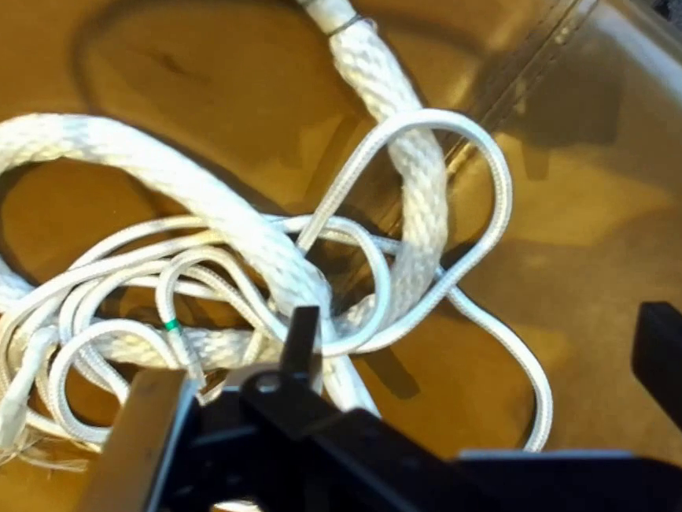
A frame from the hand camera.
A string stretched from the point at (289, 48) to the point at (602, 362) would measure 18.0cm.
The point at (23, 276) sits 26.5cm from the camera.
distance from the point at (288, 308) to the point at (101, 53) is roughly 12.1cm
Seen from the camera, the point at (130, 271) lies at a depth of 25.0cm.
